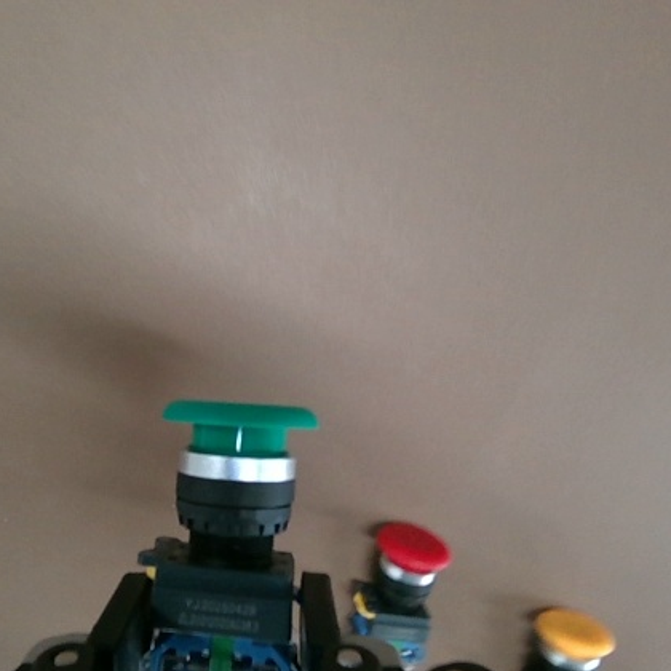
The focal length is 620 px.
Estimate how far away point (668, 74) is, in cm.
30.0
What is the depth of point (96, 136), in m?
0.282
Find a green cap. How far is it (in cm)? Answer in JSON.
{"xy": [227, 427], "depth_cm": 15.1}
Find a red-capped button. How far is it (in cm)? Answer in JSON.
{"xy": [416, 550], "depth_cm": 31.7}
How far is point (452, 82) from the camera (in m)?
0.292
